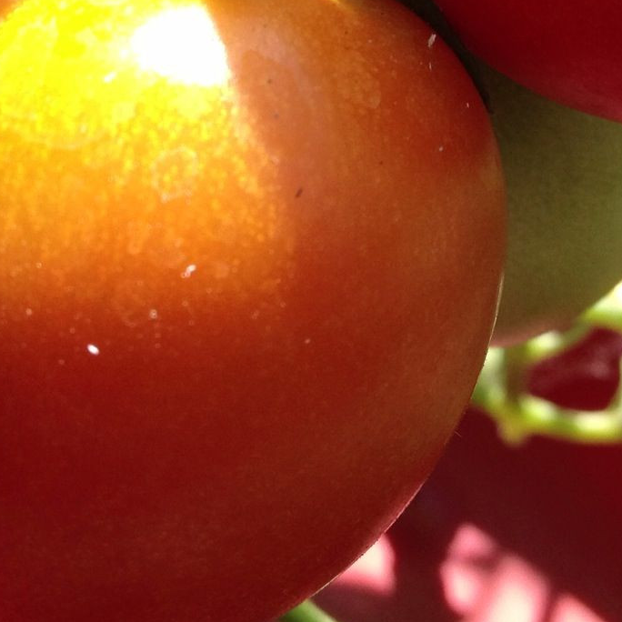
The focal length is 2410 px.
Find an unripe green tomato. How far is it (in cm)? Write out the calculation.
Location: (571, 205)
Edges: (553, 330), (586, 114)
Apparent span = sqrt((586 - 553)^2 + (330 - 114)^2) = 219 px
Real span ≈ 2.1 cm
Distance from the camera = focal length * real span / apparent span = 2410 * 2.1 / 219 = 23.1 cm
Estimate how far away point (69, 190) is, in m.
0.17
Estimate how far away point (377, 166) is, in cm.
17.7
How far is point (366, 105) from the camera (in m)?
0.18
